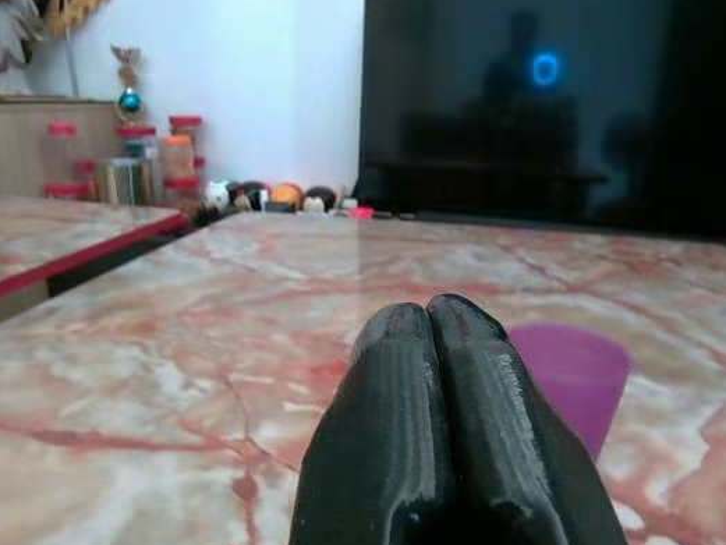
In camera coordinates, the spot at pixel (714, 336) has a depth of 0.559 meters.
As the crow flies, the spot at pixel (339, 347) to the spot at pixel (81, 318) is 0.272 meters.
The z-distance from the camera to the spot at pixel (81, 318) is 0.581 meters.
